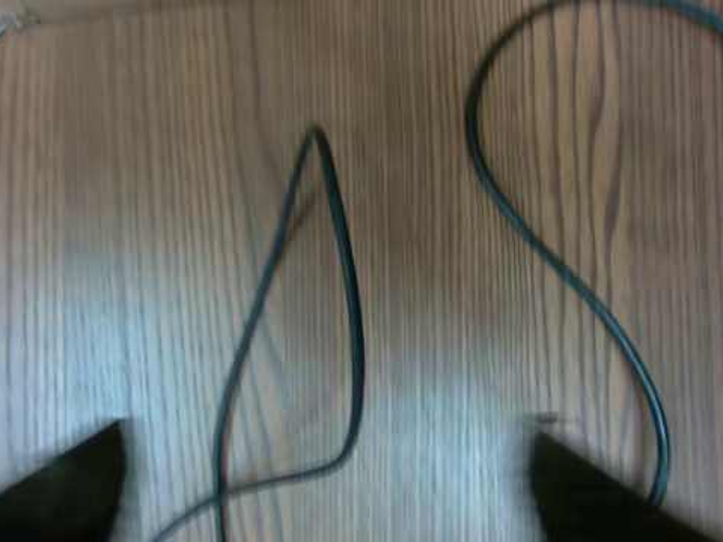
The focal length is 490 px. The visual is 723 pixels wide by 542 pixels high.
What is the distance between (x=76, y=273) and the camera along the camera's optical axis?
0.834 ft

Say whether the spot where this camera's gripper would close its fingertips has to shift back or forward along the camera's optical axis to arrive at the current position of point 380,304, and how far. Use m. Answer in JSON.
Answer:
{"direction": "forward", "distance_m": 0.148}

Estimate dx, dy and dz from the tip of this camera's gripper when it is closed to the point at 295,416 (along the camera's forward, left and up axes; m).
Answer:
(0.151, 0.027, -0.040)

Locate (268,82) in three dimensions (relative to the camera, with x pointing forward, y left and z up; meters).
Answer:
(0.245, 0.047, 0.096)

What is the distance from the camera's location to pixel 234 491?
9.82 inches

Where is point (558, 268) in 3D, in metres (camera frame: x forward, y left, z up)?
(0.236, -0.092, 0.001)

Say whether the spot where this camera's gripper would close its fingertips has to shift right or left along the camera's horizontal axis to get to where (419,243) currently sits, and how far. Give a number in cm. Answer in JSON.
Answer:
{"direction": "right", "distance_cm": 3.5}

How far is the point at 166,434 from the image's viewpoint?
252mm

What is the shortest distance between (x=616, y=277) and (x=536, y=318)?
0.133 feet

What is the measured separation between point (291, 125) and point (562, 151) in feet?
0.430

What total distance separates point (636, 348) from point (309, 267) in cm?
15.9

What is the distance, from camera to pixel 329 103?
24.3 cm

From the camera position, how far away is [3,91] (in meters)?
0.257

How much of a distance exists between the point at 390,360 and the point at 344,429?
0.139ft

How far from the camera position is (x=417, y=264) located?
241mm

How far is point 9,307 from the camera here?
258mm

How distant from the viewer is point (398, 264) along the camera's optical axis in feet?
0.793

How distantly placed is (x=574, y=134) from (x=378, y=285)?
11.6 cm

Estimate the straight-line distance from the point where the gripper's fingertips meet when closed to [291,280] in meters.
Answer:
0.156

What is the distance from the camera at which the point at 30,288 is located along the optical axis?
10.10 inches

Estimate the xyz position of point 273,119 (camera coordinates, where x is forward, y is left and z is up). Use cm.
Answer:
(24.5, 4.5, 7.7)

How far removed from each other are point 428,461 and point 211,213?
165 mm
